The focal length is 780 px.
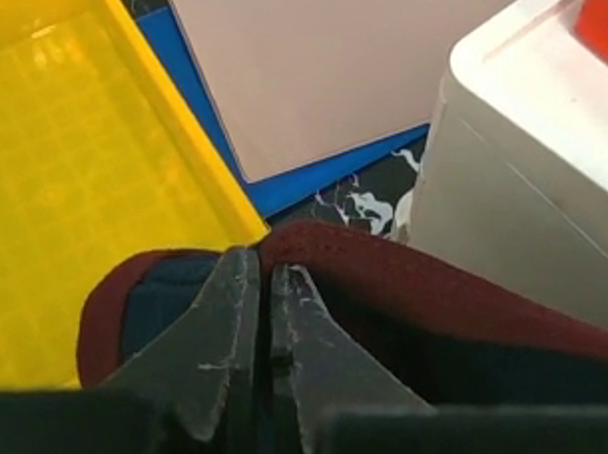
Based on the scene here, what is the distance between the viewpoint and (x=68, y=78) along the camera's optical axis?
2.239ft

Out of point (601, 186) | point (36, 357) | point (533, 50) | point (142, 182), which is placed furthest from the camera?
point (142, 182)

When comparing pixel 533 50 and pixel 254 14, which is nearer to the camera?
pixel 533 50

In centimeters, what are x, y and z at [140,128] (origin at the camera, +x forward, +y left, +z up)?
(65.9, 14.1, 8.5)

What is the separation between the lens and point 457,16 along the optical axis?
699 mm

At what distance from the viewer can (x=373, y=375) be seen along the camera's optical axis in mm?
89

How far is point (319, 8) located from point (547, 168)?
1.291 ft

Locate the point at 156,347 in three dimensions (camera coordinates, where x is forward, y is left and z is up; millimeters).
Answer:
(96, 18, -15)

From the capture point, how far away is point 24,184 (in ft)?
2.075

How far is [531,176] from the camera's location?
36.9 centimetres

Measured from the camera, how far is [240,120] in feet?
2.127

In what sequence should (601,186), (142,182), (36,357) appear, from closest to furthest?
1. (601,186)
2. (36,357)
3. (142,182)

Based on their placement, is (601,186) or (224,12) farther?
(224,12)

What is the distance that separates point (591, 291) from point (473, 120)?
0.332 feet

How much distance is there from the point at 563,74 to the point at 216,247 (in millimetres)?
309

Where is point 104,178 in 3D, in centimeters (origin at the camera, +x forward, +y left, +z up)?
(63.6, 16.5, 4.1)

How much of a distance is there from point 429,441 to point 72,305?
22.58 inches

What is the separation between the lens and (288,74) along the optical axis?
0.668 m

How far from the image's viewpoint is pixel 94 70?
68.8 centimetres

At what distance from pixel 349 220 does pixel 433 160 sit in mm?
191

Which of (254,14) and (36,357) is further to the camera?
(254,14)

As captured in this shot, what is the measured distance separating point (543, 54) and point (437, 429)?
15.12 inches

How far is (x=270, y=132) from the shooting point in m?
0.646
